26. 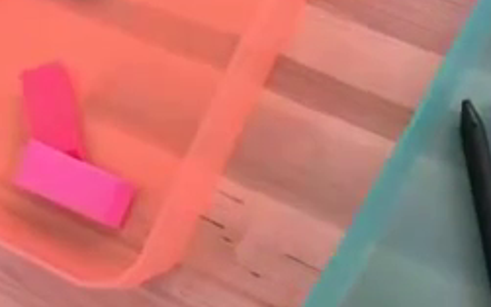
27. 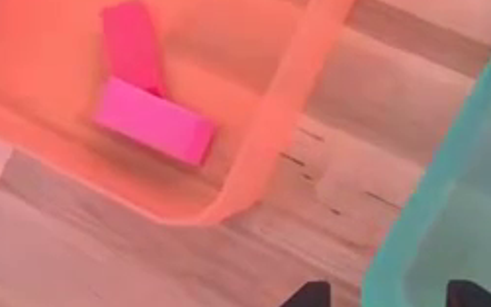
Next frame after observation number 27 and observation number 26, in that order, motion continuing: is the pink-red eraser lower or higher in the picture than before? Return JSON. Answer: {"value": "lower"}
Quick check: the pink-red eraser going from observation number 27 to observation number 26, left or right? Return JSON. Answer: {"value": "left"}
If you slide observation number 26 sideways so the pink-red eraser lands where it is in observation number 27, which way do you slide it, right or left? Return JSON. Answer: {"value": "right"}
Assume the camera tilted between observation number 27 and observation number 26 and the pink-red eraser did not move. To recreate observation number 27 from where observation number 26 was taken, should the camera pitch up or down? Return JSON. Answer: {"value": "down"}
